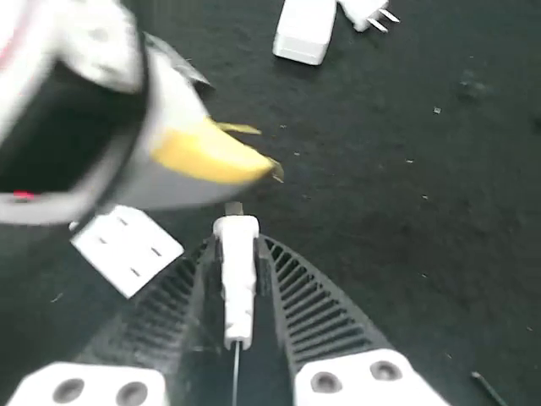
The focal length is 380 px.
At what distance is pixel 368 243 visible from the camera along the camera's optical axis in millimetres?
201

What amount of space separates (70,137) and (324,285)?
0.227ft

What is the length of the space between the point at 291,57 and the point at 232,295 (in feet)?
0.56

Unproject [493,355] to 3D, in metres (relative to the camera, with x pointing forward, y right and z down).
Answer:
(0.187, 0.111, 0.077)

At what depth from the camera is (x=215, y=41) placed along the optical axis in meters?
0.24

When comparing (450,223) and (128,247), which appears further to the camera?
(450,223)

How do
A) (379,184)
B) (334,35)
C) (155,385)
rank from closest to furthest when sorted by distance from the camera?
(155,385) < (379,184) < (334,35)

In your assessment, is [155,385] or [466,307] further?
[466,307]

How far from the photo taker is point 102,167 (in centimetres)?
8.2

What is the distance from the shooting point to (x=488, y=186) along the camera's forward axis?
0.725ft

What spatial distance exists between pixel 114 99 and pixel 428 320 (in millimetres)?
178

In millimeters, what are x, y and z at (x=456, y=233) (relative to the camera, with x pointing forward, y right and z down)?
(209, 103, 19)

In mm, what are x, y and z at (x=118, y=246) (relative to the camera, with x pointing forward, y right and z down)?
(184, -70, 23)

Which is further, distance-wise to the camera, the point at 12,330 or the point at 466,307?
the point at 466,307

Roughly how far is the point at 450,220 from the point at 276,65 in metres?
0.14

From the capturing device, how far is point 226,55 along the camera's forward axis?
23.5 centimetres

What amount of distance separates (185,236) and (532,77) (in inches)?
9.72

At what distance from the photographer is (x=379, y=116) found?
23.1cm

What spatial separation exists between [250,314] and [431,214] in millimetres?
136

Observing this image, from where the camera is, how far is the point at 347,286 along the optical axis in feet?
0.63

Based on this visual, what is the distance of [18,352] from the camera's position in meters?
0.17

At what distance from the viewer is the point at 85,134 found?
0.249 feet

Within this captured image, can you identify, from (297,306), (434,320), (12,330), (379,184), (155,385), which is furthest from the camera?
(379,184)
